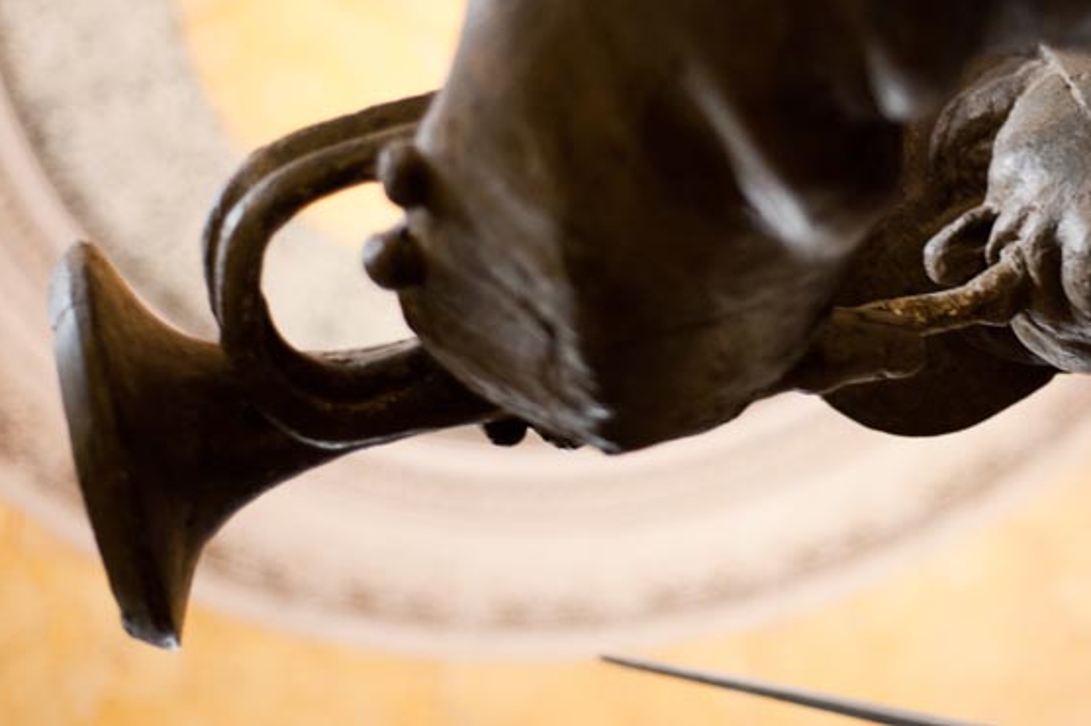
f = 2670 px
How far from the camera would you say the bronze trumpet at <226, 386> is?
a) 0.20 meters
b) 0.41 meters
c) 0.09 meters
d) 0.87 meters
d)
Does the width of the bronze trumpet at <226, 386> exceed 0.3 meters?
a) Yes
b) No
b)
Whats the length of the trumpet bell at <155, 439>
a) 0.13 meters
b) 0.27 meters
a)
